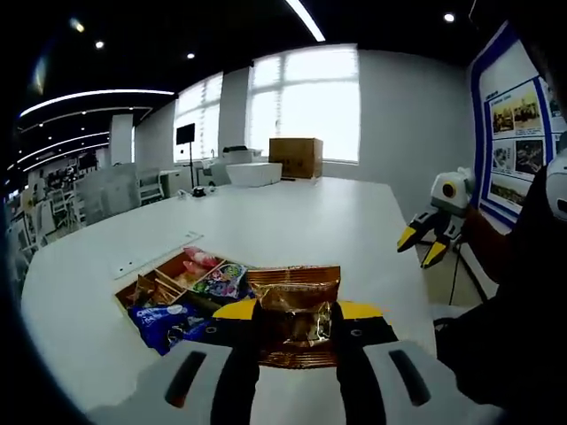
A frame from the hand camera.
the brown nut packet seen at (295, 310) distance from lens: 10.6 cm
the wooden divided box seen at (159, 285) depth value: 20.0 cm
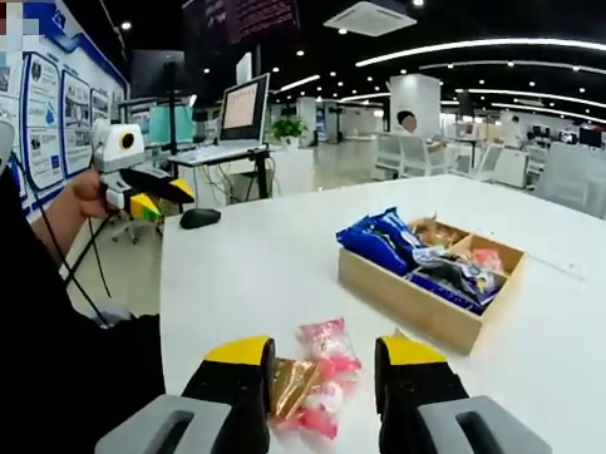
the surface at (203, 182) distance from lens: 173.9 cm
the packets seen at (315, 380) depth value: 18.3 cm
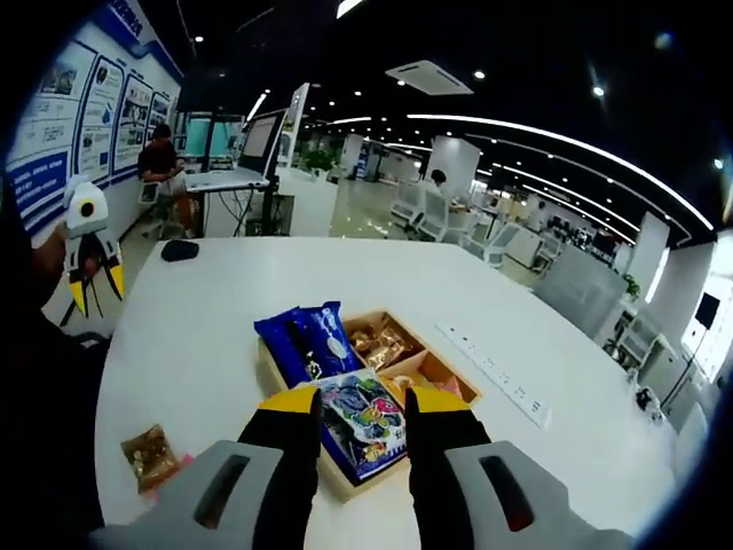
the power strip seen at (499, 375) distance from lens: 35.2 cm
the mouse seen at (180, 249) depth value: 43.0 cm
